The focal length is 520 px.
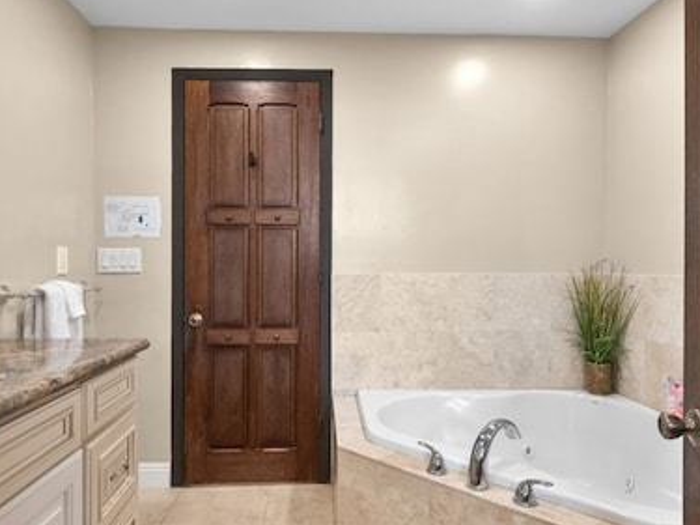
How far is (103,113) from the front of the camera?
2.65m

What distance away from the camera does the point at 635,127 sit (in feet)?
8.33

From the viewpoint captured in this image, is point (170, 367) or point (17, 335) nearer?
point (17, 335)

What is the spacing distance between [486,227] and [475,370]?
0.77m

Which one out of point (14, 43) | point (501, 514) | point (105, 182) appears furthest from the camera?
point (105, 182)

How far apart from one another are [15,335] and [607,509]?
6.84ft

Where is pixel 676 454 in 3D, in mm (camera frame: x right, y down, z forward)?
(1296, 758, 2115)

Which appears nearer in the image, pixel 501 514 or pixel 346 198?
pixel 501 514

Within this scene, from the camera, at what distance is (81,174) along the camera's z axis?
253cm

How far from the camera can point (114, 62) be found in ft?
8.67

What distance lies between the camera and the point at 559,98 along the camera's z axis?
2.79 m

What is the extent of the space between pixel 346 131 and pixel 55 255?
1522 mm

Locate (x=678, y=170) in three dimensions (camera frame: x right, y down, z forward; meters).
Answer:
(1.39, -0.39, 2.20)

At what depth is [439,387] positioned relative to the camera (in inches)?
109

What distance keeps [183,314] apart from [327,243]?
839mm

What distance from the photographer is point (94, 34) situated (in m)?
2.63

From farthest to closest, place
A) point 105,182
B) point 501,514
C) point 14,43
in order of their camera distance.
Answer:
point 105,182, point 14,43, point 501,514

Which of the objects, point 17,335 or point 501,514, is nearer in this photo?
point 501,514

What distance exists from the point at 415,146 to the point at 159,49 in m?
1.45

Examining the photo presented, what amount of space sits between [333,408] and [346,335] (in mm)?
378

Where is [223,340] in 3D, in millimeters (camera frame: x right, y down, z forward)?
(-669, 406, 2726)

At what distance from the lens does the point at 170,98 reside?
8.75 ft

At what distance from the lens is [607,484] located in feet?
7.81
